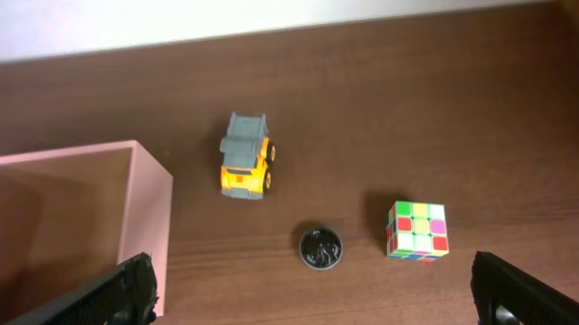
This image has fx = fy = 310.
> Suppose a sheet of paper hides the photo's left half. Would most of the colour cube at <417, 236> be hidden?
No
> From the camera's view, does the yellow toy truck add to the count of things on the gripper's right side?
No
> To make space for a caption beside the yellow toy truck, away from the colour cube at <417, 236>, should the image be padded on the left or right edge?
Left
